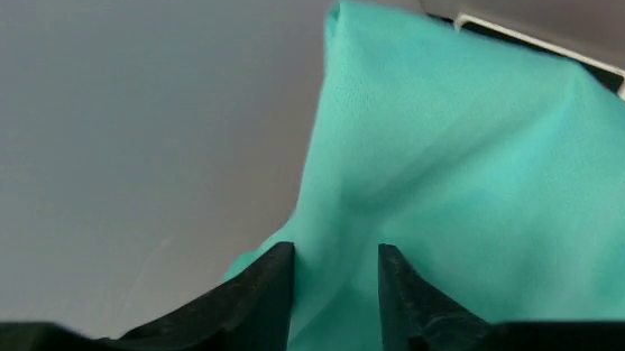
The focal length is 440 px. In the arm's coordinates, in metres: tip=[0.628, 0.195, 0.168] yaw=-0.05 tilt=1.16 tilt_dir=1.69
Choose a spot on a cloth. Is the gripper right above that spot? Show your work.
Cloth: pixel (534, 197)
Where the gripper would land: (334, 254)
Error right in the picture ≈ 0.065 m
Error up in the picture ≈ 0.020 m
Picture right, in the arm's axes = (cos(yaw), sin(yaw)) = (cos(-0.05), sin(-0.05)) = (0.999, -0.050)
Picture up, in the arm's axes = (-sin(yaw), cos(yaw)) = (0.050, 0.999)
Move = error right · picture right + error up · picture up = 0.065 · (0.999, -0.050) + 0.020 · (0.050, 0.999) = (0.066, 0.017) m
New position = tip + move = (0.628, 0.195) + (0.066, 0.017) = (0.694, 0.212) m
Length of the move = √(0.066² + 0.017²) = 0.068 m
Lined up (within 0.02 m)? 0.068 ≥ 0.02, so no
